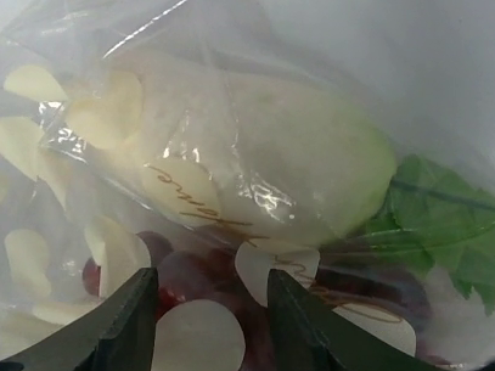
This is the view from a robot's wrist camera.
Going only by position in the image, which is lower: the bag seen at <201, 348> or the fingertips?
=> The bag seen at <201, 348> is lower in the image.
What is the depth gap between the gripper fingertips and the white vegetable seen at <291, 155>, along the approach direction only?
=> 2.8 cm more.
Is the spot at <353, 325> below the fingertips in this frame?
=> Yes.
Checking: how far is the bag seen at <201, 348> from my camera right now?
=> Depth: 14.6 cm.
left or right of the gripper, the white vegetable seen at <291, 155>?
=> right
